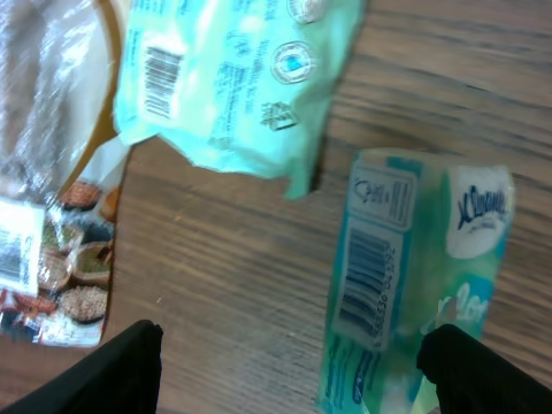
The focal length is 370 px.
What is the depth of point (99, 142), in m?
0.144
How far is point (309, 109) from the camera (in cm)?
11.9
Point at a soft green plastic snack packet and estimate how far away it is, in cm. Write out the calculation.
Pixel: (231, 68)
Edges: (127, 38), (330, 100)
Apparent size = sqrt((330 - 127)^2 + (100 - 38)^2) = 212 px
True size ≈ 7.2 cm
Depth = focal length * true size / apparent size = 370 * 7.2 / 212 = 12.6 cm
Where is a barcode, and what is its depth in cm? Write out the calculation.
Pixel: (162, 61)
Edges: (155, 113), (164, 51)
Apparent size = sqrt((164 - 155)^2 + (113 - 51)^2) = 63 px
True size ≈ 2.1 cm
Depth = focal length * true size / apparent size = 370 * 2.1 / 63 = 12.3 cm
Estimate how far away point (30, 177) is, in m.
0.137
